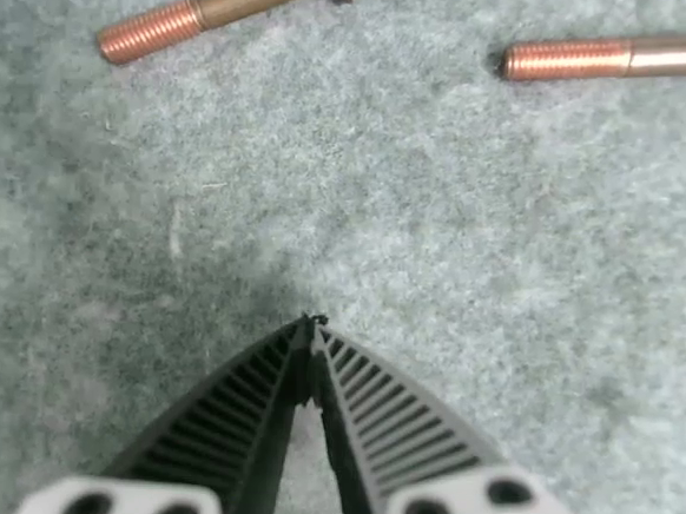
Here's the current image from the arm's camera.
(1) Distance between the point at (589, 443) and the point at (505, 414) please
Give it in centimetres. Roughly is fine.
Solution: I'd say 2 centimetres.
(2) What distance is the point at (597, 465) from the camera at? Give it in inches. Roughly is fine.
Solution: Maybe 5 inches.
